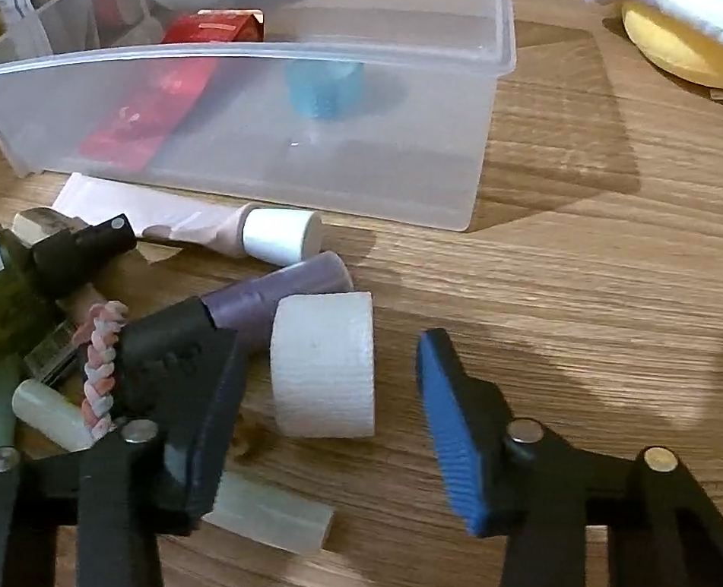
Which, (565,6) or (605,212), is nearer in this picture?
(605,212)

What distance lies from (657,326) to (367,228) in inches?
4.58

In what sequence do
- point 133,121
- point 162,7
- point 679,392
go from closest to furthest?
point 679,392
point 133,121
point 162,7

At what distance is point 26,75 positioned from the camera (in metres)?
0.148

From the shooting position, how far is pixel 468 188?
15.5 cm

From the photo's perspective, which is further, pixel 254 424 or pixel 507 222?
pixel 507 222

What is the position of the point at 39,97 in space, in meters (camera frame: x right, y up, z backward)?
(-0.145, 0.083, -0.160)

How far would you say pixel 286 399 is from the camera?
11.2cm

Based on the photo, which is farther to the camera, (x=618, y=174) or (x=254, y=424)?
(x=618, y=174)

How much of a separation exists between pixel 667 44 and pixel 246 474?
0.285 meters

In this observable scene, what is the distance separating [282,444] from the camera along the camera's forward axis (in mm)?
133

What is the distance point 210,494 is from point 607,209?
17.7 cm

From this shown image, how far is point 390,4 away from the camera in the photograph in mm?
240

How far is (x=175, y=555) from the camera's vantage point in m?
0.113

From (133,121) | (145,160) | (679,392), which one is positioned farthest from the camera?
(145,160)

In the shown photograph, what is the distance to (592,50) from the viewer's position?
9.88 inches

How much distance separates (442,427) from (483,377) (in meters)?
0.049

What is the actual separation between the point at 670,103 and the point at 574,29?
0.323 feet

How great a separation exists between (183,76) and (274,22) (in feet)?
0.550

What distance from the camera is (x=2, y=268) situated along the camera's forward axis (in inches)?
4.61

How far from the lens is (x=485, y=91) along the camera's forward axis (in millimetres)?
120

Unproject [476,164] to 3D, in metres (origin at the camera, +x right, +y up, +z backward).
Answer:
(0.038, 0.041, -0.145)

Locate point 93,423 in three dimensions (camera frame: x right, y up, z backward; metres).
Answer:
(-0.068, -0.036, -0.105)
